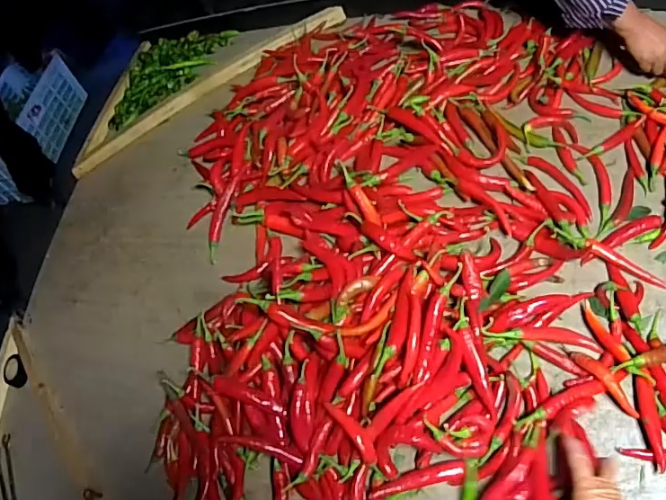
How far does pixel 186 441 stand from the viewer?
0.739 metres

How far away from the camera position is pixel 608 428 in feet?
1.899

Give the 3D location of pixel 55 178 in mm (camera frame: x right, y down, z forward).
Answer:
(-1193, -291, 2122)

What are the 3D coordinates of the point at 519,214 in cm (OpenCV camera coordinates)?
(25.9, -5.0, 74.0)

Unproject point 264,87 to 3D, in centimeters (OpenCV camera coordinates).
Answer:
(-13.6, -30.3, 101.1)

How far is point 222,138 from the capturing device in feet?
3.337

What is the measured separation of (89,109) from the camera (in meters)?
2.334

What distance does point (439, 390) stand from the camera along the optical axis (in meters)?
0.644

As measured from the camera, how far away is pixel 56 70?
216.4 centimetres

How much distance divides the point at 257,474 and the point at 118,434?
25.6cm

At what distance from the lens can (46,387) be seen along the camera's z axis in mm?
872

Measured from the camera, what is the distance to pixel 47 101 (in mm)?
2165

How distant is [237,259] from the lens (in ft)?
2.905
